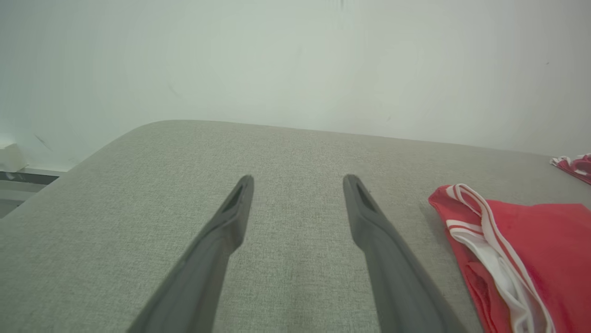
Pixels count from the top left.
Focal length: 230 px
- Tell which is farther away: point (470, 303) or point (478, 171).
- Point (478, 171), I'd say.
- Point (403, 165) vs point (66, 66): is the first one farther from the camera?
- no
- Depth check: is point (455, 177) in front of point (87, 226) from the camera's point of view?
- no
